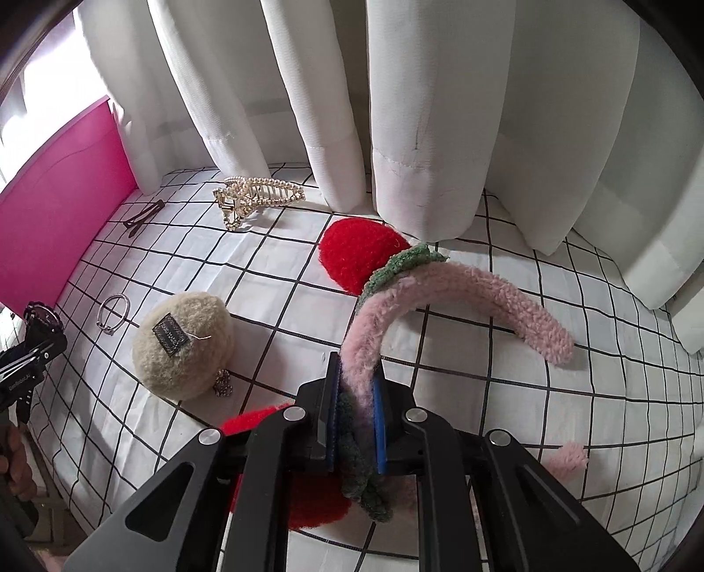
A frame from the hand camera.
[request] Identify the one closer to the camera: the fuzzy pink headband located at (462, 291) or the cream fuzzy clip located at (182, 346).
[reply] The cream fuzzy clip.
[request] camera to pixel (462, 108) distance pls
[reply] 0.117 m.
[request] Distance from camera to pixel (158, 146): does it exceed 0.51 m?
[reply] No.
[request] Checking: how far is pixel (142, 210) from my camera right now?
[reply] 0.277 m.
[request] What's the camera's distance to pixel (506, 308)?
[reply] 0.156 m.
[request] what depth is pixel (218, 163) at
[reply] 0.253 m.
[request] What is the depth value of pixel (501, 160)?
[reply] 0.205 m.
